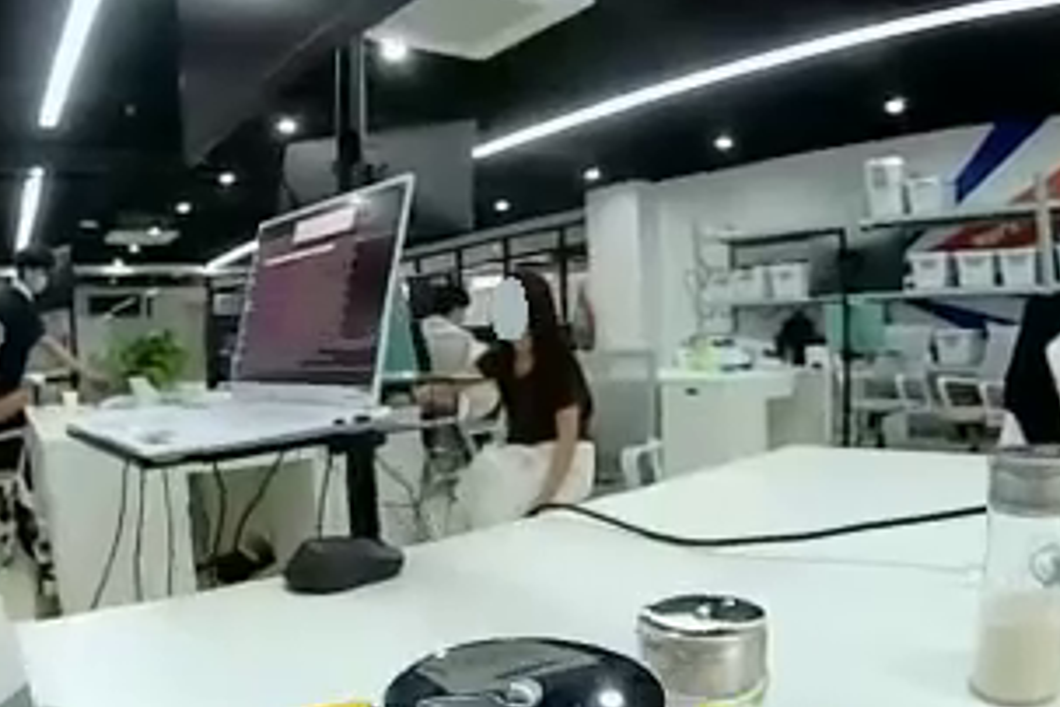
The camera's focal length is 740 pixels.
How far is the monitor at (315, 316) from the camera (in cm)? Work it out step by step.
Real span ≈ 22.2 cm
Opposite edges: (303, 387), (337, 197)
Span in the image = sqrt((337 - 303)^2 + (387 - 197)^2) = 193 px
Distance = focal length * real span / span in the image = 740 * 22.2 / 193 = 85.1 cm
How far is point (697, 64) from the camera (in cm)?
419.0
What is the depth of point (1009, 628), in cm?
28.0
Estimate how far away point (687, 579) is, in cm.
53.9
